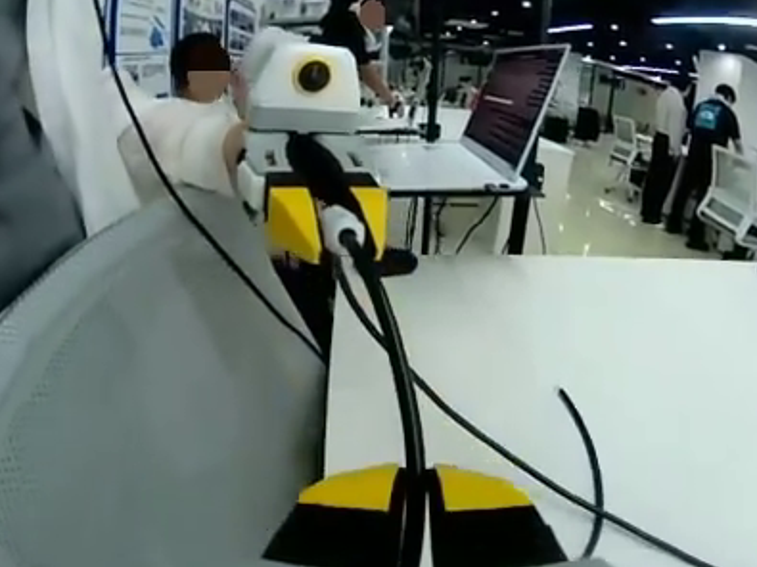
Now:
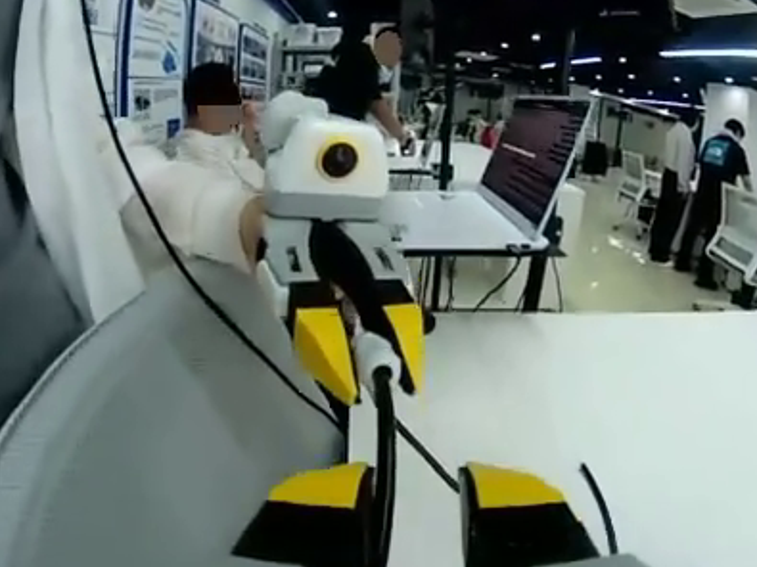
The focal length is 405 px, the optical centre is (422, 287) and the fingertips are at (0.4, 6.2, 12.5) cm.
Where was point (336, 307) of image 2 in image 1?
[306, 187]
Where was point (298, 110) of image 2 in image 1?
[277, 39]
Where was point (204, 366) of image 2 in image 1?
[191, 282]
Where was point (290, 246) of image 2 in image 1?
[268, 150]
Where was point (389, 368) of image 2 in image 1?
[354, 231]
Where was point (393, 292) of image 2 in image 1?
[361, 180]
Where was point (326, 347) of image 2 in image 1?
[296, 215]
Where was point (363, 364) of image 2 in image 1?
[329, 228]
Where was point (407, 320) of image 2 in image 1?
[372, 199]
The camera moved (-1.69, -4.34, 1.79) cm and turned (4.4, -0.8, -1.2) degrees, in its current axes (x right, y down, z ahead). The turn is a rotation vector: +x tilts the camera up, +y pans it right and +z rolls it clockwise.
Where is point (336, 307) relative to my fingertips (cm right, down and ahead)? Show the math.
Same point in image 1: (306, 187)
Lens distortion: small
With the camera's turn undone = (306, 187) rotated by (-4.4, 0.8, 1.2) degrees = (316, 217)
Disparity in y = 217 - 307 = -90 px
Pixels from centre = 217 - 287 = -70 px
Depth = (focal length · move down - pixels from centre · move ahead) / disparity = (405 · (-4.34) - (-70) · 1.79) / (-90) = (-1757.7 - (-125.3)) / (-90) = -1632.4 / (-90) = 18.1 cm
Right of the camera = (x - centre x) · depth / focal length = (336 - 422) · 18.1 / 405 = -3.8 cm
Down from the camera = (y - centre y) · depth / focal length = (307 - 287) · 18.1 / 405 = 0.9 cm
Offset = (right, down, depth) - fingertips = (-3.8, 0.9, 18.1) - (0.4, 6.2, 12.5) = (-4.2, -5.3, 5.6) cm
Between the fingers? no
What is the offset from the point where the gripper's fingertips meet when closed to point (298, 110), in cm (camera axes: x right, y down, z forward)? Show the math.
Same point in image 1: (277, 39)
Lens distortion: too large to triangulate
Estimated depth ≈ 21.8 cm
Right of the camera ≈ -7.4 cm
Down from the camera ≈ -10.6 cm
Offset = (right, down, depth) - fingertips = (-7.4, -10.6, 21.8) - (0.4, 6.2, 12.5) = (-7.8, -16.8, 9.3) cm
Between the fingers? no
